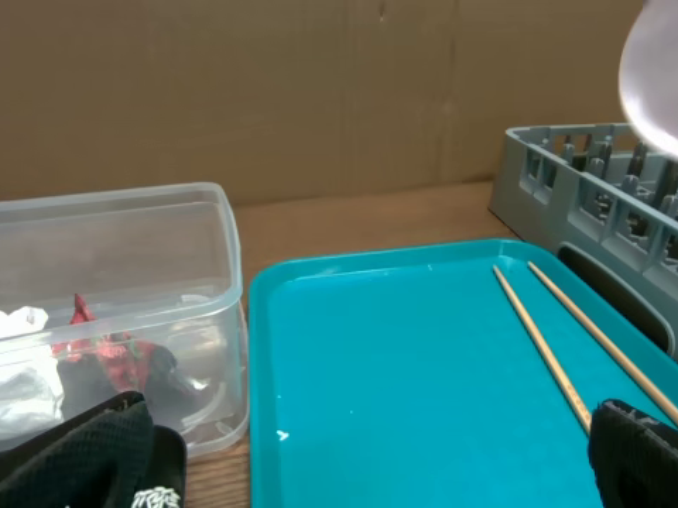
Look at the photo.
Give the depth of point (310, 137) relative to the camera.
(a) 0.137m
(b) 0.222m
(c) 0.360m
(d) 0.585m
(d) 0.585m
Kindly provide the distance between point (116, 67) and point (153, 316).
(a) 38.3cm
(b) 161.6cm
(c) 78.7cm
(a) 38.3cm
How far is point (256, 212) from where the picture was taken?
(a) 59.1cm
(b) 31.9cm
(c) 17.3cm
(a) 59.1cm
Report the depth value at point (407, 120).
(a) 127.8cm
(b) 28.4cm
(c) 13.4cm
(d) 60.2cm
(d) 60.2cm
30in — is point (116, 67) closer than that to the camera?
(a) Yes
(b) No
(a) Yes
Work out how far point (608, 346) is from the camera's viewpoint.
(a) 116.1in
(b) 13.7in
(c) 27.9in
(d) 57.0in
(b) 13.7in
